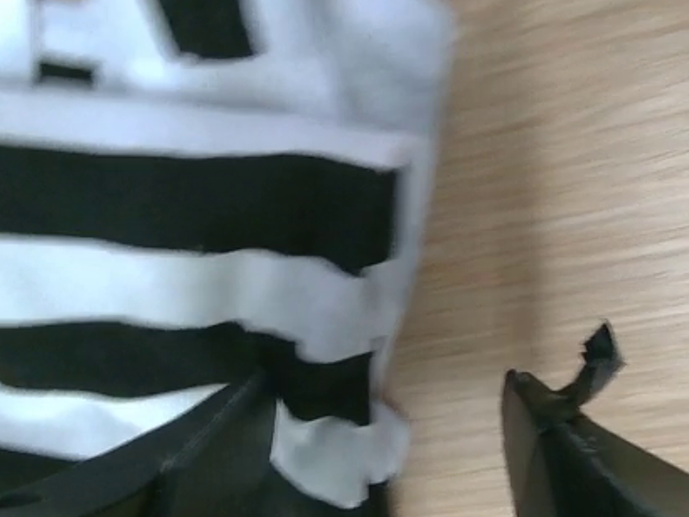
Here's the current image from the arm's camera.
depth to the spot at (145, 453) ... 94 mm
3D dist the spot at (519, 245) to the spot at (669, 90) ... 44 mm
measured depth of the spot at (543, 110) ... 139 mm
